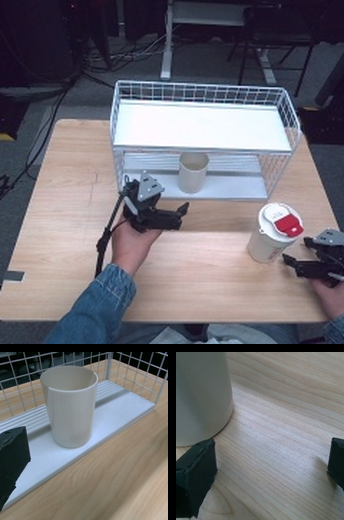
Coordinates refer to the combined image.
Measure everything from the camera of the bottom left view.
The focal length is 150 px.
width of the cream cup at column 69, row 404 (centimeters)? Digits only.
6.6
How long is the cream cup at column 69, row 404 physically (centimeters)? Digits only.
12.5
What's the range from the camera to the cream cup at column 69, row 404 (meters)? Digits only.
0.188
